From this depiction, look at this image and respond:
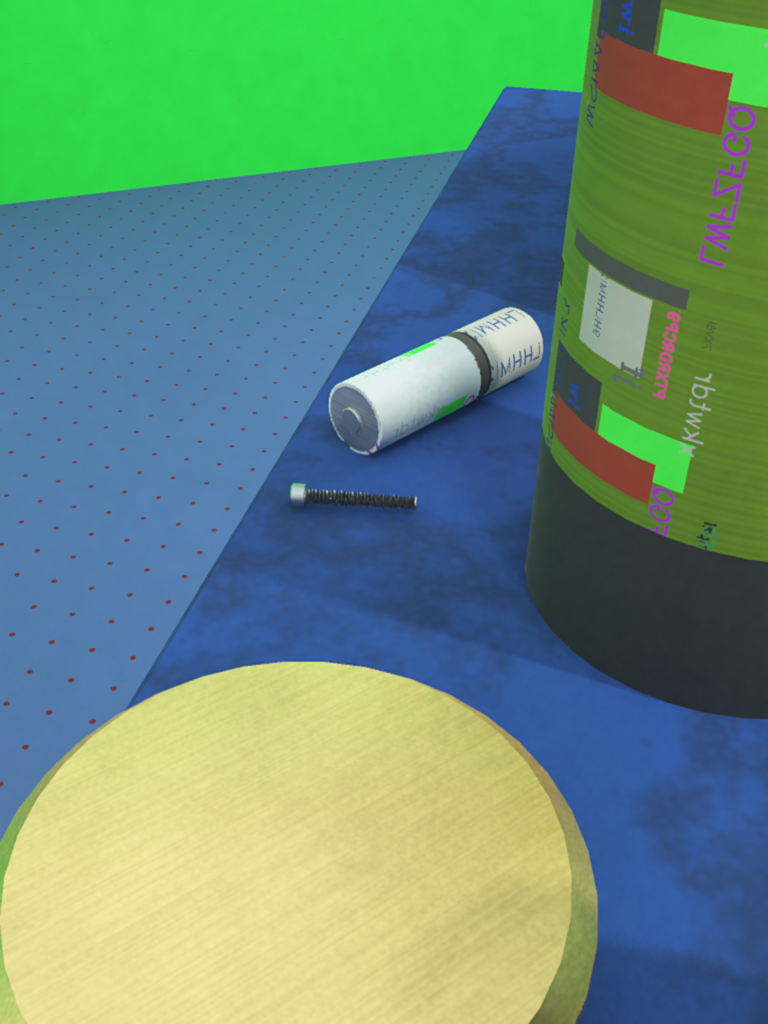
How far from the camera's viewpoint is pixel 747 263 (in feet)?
0.551

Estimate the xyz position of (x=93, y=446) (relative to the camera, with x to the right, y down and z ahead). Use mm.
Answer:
(-461, -104, 1704)

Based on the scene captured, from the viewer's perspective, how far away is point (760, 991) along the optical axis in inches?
6.71

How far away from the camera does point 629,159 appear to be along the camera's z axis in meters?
0.176

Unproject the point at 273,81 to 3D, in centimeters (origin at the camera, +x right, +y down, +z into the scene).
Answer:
(-27.6, -107.4, 267.7)

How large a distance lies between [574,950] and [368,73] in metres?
2.881

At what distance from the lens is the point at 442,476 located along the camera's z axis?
0.289 meters

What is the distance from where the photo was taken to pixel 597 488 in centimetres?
20.9

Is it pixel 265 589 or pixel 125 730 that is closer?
pixel 125 730

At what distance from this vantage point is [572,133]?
21.59 inches

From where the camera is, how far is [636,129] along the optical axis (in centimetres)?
17.3

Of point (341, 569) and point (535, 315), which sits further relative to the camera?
point (535, 315)

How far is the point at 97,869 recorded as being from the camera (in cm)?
14.6

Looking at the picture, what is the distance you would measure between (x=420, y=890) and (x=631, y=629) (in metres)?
0.090

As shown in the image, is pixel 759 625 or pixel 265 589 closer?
pixel 759 625

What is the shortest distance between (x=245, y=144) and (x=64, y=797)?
2.776 m

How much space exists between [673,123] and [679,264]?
0.072 ft
